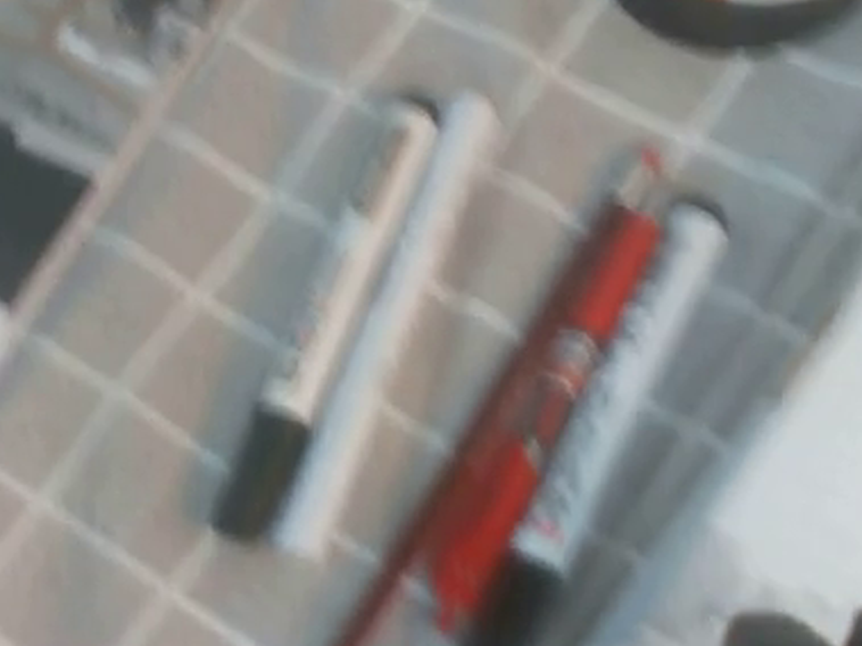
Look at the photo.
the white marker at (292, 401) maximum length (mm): 138
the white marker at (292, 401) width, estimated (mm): 16
